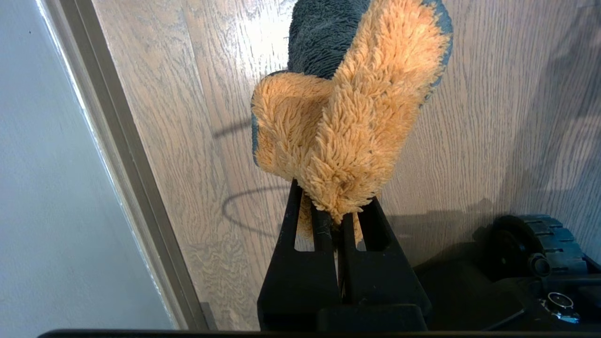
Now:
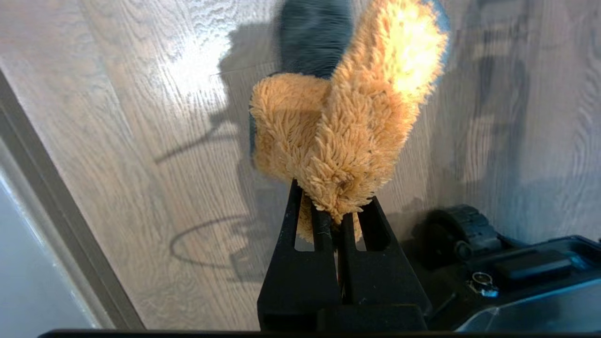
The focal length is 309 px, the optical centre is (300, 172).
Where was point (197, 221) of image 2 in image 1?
[251, 186]
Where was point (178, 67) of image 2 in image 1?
[255, 26]
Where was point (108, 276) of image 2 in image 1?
[164, 224]
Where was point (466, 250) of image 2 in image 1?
[543, 265]
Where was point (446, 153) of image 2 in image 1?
[532, 153]
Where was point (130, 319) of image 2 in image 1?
[179, 268]
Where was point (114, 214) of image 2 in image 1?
[176, 166]
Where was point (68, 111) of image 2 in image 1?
[148, 61]
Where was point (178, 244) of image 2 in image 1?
[230, 205]
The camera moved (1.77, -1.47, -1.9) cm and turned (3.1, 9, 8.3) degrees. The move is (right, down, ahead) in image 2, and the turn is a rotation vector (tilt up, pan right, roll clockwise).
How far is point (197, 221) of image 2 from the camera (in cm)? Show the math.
Match in image 1: (251, 186)
Lens distortion: small
Without the rotation = (251, 186) rotated by (-3.1, -9, -8.3) degrees = (203, 214)
Shift in y = 214 - 221 = -7 px, too small to triangulate
Estimated depth ≈ 54.1 cm
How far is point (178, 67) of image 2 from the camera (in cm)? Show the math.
Match in image 1: (255, 26)
Lens distortion: small
Without the rotation = (255, 26) rotated by (-3.1, -9, -8.3) degrees = (186, 52)
Shift in y = 52 - 67 = -15 px
Pixels from centre = 52 - 172 = -120 px
Depth = (focal length × move down - pixels from centre × move ahead) / shift = (309 × (-1.47) - (-120) × (-1.9)) / (-15) = (-454.23 - 228) / (-15) = -682.23 / (-15) = 45.5 cm
